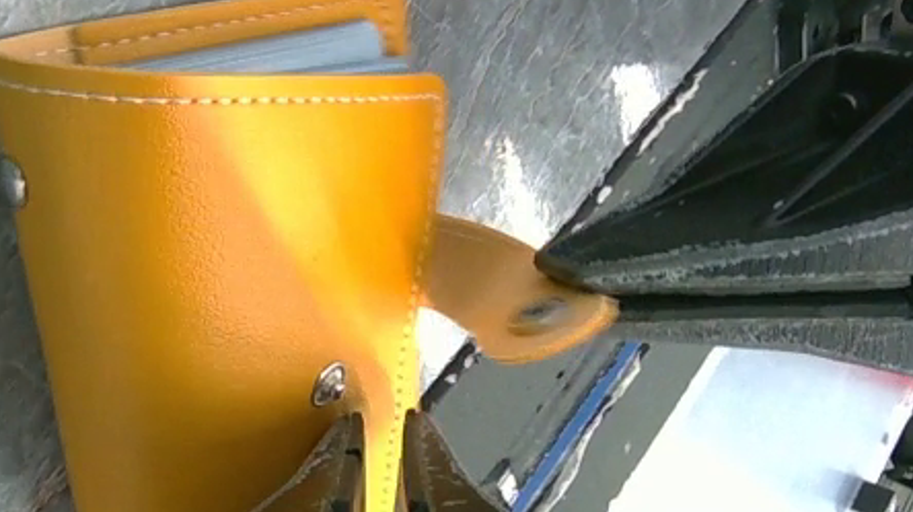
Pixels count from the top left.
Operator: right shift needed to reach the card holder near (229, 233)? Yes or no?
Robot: no
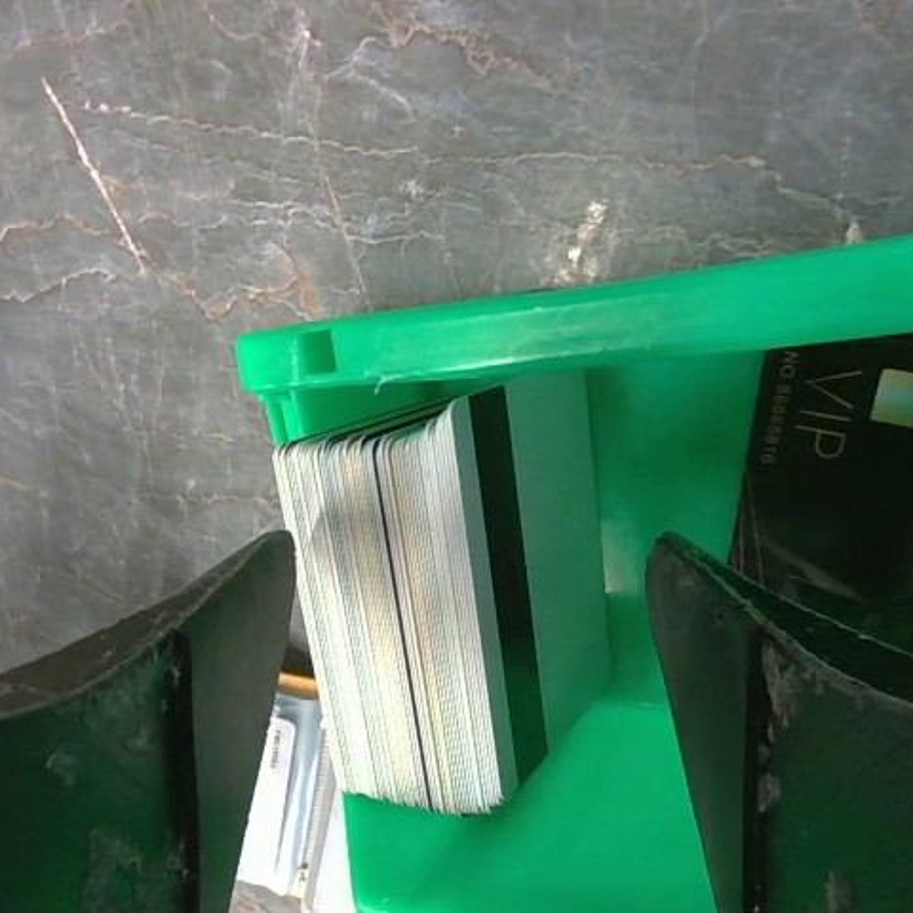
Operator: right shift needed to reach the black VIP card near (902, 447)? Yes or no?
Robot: yes
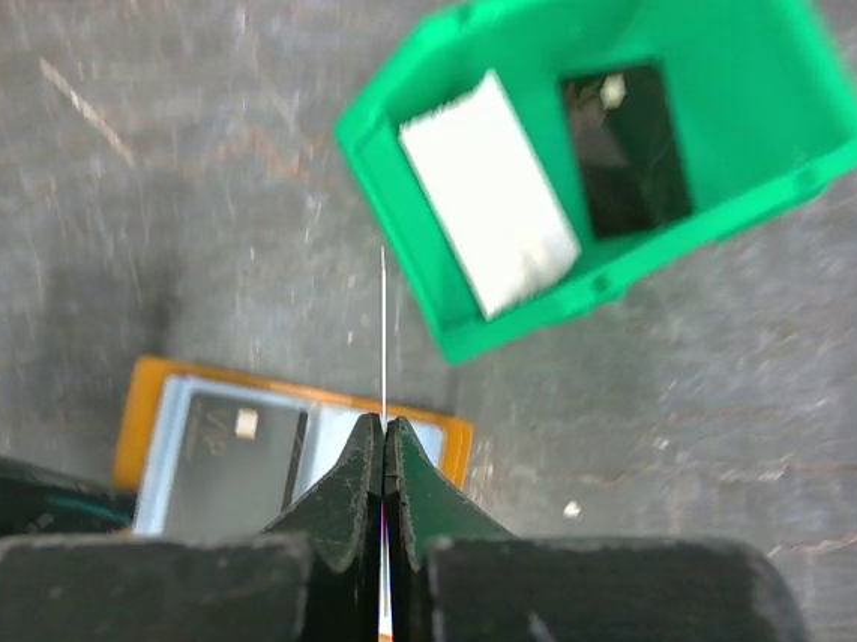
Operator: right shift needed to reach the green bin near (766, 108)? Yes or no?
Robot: yes
